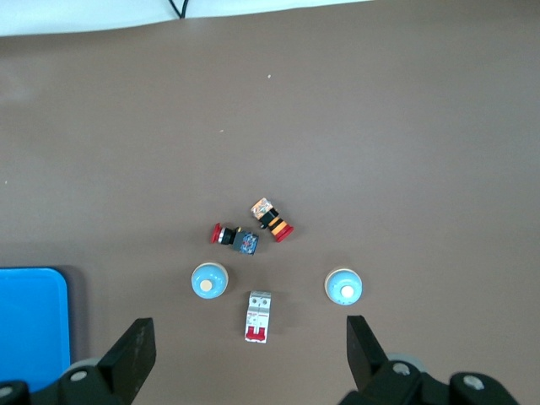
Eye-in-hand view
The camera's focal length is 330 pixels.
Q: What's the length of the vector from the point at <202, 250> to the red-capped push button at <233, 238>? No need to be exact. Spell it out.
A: seven centimetres
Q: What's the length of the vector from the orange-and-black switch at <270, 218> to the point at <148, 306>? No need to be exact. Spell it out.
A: twenty-eight centimetres
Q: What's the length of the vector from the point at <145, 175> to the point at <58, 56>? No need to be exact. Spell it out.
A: twenty-seven centimetres
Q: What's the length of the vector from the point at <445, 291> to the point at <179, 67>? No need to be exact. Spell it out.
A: sixty-two centimetres
